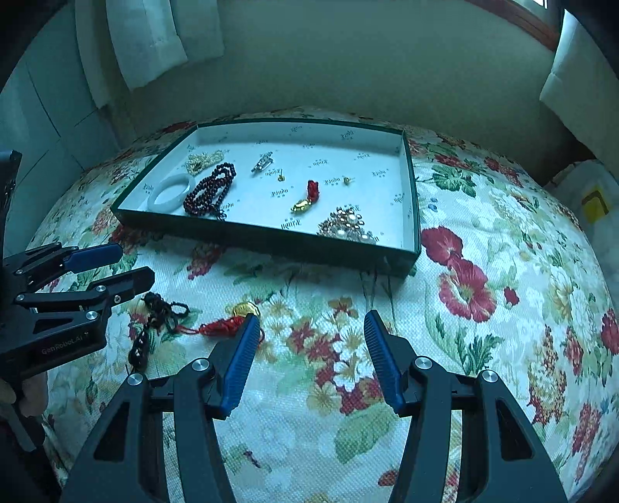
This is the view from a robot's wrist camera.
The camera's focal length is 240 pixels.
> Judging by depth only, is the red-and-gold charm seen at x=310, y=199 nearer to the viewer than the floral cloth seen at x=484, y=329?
no
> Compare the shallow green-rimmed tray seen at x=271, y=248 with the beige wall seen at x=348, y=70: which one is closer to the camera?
the shallow green-rimmed tray
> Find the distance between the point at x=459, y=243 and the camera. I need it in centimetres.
20.3 cm
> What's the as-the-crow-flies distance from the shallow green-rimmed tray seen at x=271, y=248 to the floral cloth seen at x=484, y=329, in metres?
0.190 m
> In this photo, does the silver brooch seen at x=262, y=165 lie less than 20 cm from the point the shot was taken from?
no
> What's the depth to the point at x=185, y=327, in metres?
0.163 m
